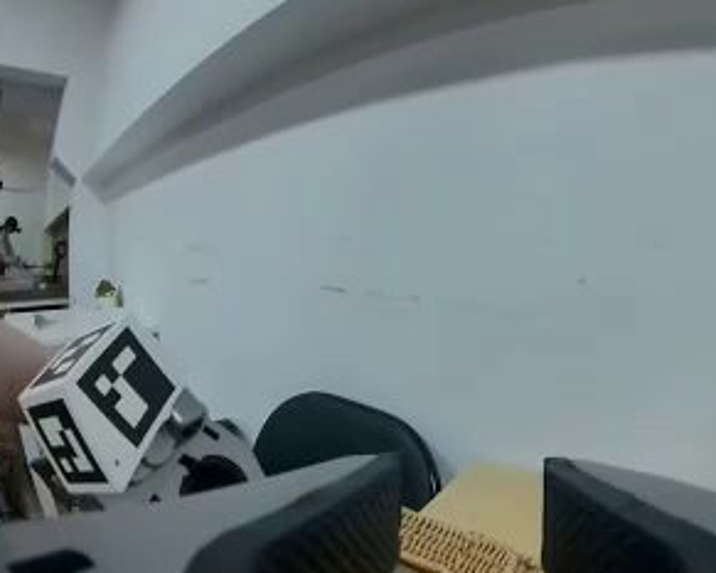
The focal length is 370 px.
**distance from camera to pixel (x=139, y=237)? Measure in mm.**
1682

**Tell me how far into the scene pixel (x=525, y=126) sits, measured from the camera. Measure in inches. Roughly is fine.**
18

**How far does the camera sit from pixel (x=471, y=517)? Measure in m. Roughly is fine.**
0.39

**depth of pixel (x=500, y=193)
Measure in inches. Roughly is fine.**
19

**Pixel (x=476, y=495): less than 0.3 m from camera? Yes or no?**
no

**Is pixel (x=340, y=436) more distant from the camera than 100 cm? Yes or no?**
no

